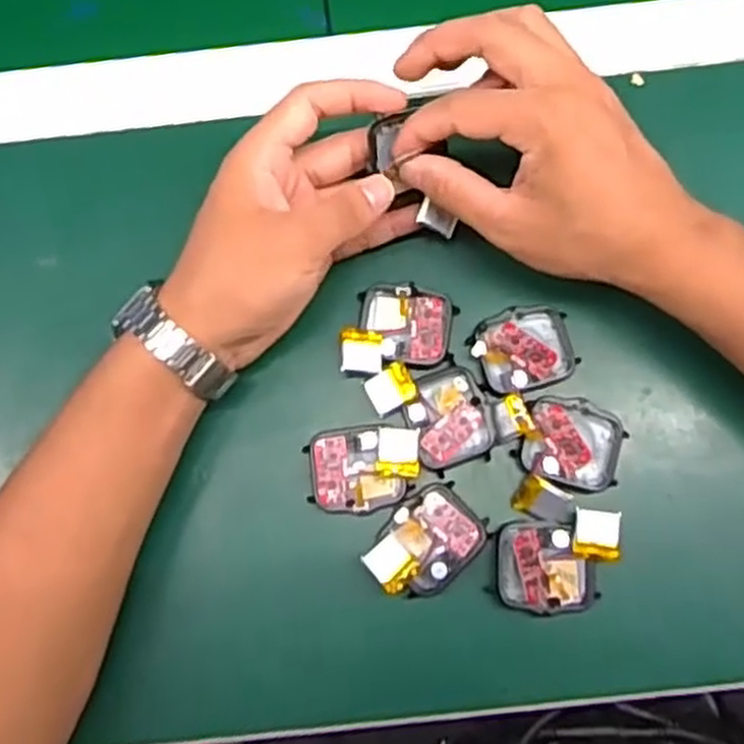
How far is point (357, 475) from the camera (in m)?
0.368
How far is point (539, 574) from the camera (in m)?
0.357
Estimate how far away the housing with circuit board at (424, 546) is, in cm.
36.3
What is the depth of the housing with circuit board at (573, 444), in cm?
37.1
